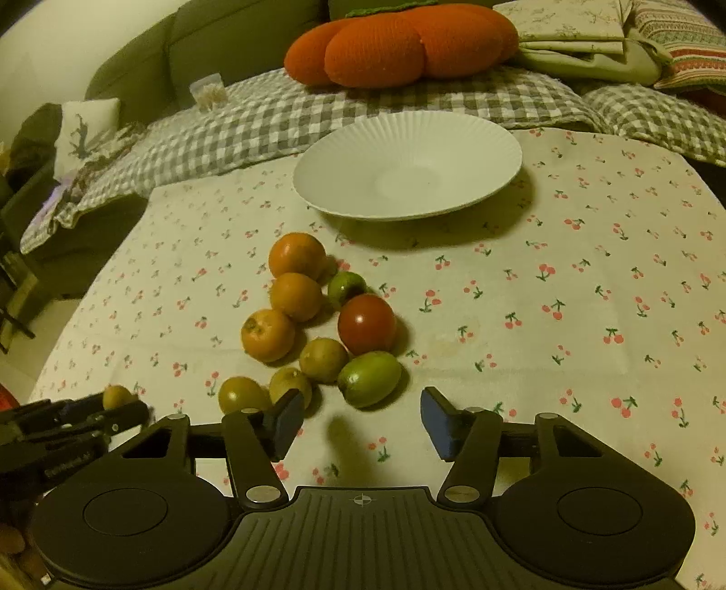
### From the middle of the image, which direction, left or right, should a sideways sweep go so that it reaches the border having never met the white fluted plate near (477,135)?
left

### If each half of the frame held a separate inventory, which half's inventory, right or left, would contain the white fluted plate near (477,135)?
right

